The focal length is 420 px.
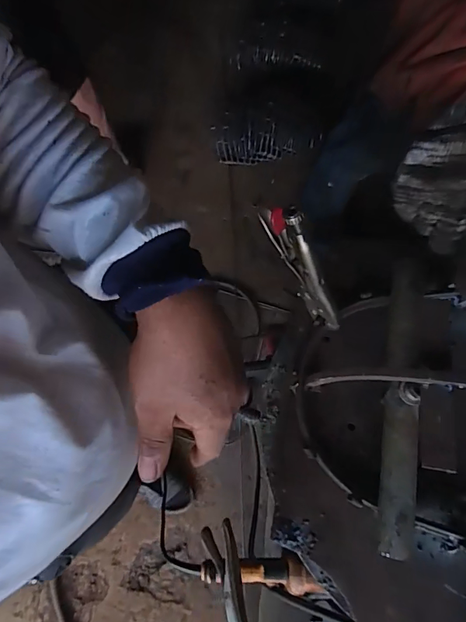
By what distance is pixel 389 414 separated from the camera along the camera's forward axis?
412 millimetres

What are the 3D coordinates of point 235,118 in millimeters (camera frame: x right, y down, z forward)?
(6, -700, 1522)

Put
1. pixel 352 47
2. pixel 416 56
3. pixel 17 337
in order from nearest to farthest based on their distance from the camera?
pixel 17 337 → pixel 416 56 → pixel 352 47

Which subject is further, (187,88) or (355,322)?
(187,88)

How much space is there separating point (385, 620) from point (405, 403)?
0.657 feet

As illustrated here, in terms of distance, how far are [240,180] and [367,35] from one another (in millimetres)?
872

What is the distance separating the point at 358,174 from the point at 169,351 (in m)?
1.036

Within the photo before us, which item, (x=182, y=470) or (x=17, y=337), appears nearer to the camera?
(x=17, y=337)

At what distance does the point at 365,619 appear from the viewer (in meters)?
0.392

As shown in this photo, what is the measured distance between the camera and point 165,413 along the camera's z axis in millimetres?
276

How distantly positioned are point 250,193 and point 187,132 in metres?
0.325

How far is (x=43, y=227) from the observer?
0.274 metres

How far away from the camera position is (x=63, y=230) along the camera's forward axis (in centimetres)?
26.9

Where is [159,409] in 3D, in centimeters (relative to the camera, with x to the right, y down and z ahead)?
(-4.8, 6.3, 27.3)

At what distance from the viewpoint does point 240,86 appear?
1.571 meters

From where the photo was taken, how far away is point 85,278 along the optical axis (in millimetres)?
255

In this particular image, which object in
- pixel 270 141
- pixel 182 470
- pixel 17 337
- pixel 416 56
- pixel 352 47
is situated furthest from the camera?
pixel 352 47

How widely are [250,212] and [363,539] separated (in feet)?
4.303

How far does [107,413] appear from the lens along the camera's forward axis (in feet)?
0.978

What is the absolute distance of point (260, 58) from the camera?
1.697 meters

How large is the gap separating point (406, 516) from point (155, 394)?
274 millimetres

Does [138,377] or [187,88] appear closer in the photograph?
[138,377]

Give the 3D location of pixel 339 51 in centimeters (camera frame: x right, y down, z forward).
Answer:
(47.4, -116.7, 187.7)
